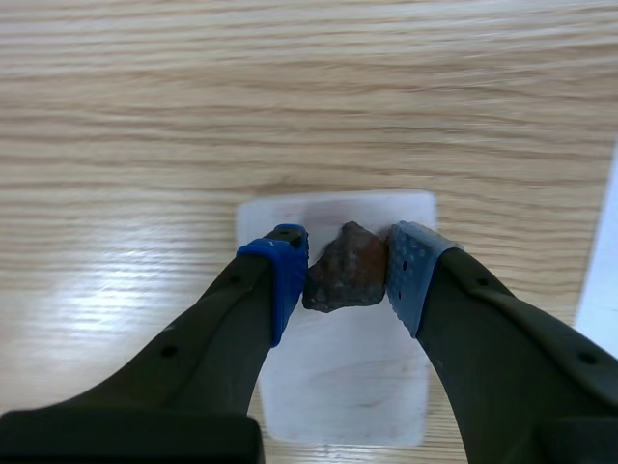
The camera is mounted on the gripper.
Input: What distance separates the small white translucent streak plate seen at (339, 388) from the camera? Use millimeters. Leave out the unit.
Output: 136
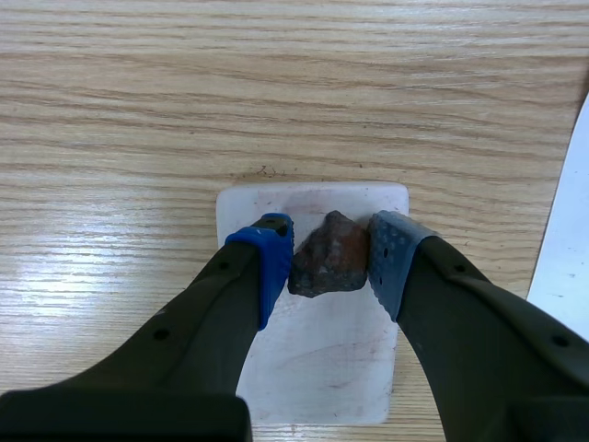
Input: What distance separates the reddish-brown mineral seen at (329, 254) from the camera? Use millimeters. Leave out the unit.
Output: 128
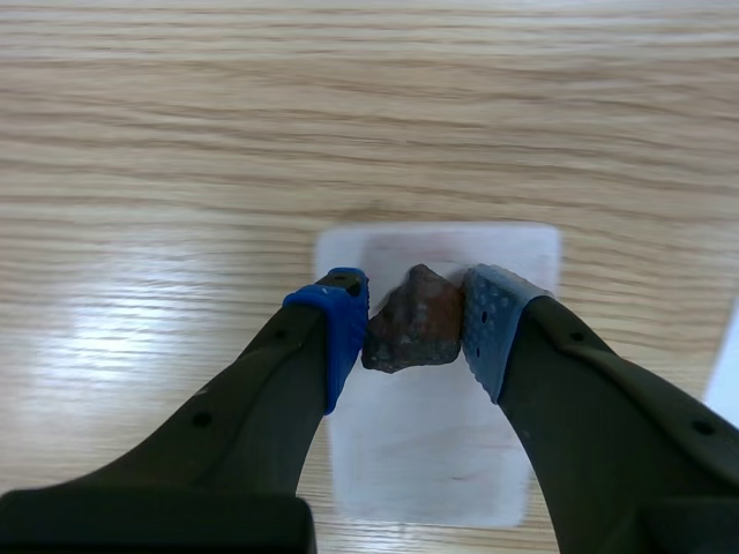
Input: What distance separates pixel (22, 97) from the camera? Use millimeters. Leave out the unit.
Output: 120
